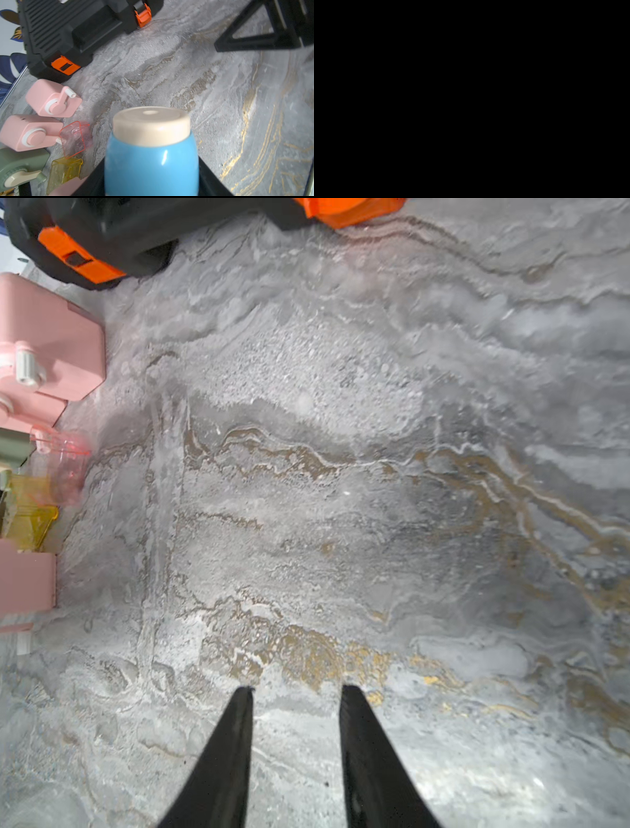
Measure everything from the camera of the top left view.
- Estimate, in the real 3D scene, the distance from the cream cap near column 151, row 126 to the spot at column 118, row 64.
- 26.5 centimetres or so.
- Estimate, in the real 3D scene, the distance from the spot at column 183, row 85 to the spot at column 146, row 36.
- 15.4 centimetres or so.
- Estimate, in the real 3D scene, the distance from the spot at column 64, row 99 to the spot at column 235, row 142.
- 33.8 centimetres or so.
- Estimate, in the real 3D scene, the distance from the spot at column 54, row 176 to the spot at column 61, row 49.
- 27.0 centimetres or so.
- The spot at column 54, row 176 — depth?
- The spot at column 54, row 176 sits about 25.6 centimetres away.
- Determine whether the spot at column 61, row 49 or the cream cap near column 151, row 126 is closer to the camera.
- The cream cap near column 151, row 126, by the look of it.
